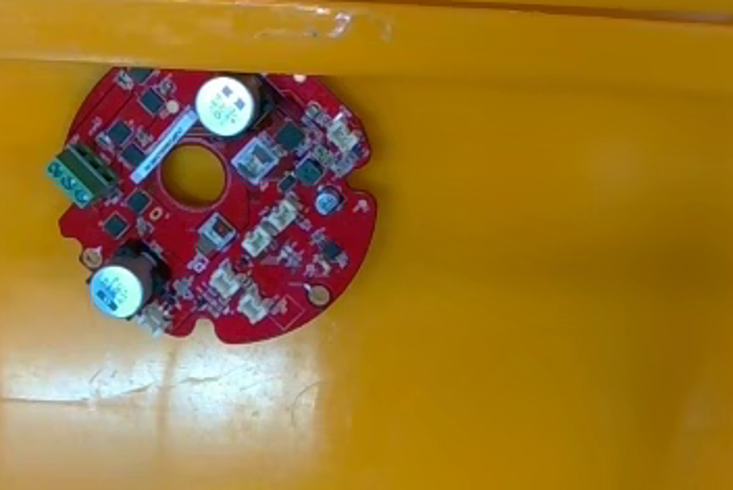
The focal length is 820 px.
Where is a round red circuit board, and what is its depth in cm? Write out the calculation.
Location: (217, 205)
Opposite edges: (70, 200), (375, 215)
Size in pixels = √((375 − 70)² + (215 − 200)²) = 305 px
Physical size ≈ 8.5 cm
Distance from the camera = focal length × physical size / size in pixels = 820 × 8.5 / 305 = 22.9 cm
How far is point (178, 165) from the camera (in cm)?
23.3
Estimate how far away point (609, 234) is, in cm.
25.0
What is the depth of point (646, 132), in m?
0.24
